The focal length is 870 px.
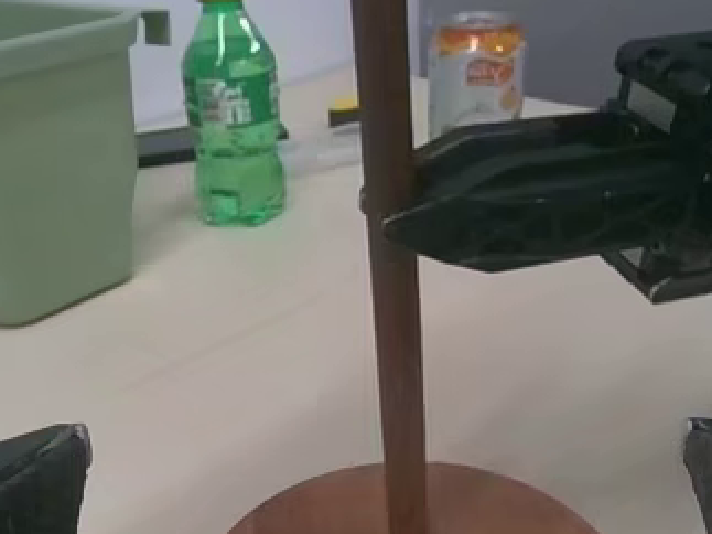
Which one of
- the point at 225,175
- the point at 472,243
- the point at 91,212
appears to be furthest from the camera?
the point at 225,175

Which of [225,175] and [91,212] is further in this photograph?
[225,175]

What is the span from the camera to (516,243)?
20.6cm

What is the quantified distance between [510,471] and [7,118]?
288mm

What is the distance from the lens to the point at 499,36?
23.29 inches

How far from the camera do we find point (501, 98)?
23.76 inches

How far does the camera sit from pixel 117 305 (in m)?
0.496

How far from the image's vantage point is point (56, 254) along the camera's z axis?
47.7cm

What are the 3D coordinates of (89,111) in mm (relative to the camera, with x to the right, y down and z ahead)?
(-139, -80, 461)

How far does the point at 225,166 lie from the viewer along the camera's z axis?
1.912 ft

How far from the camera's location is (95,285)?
0.506 metres

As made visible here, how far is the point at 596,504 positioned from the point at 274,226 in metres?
0.336

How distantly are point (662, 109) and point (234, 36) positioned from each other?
0.388 m

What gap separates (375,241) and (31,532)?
0.131 metres

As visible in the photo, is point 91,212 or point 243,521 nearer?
point 243,521

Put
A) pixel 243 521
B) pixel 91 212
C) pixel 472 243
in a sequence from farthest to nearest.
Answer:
pixel 91 212 → pixel 243 521 → pixel 472 243

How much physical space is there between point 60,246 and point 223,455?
186 millimetres

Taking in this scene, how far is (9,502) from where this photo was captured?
7.6 centimetres

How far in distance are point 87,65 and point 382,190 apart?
11.93 inches

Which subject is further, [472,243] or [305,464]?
[305,464]

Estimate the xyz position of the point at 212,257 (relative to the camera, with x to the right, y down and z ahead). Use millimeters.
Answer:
(-91, -5, 557)

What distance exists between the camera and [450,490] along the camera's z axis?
0.314m

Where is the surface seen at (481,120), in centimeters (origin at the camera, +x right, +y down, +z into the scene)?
(8.4, -9.7, 60.7)
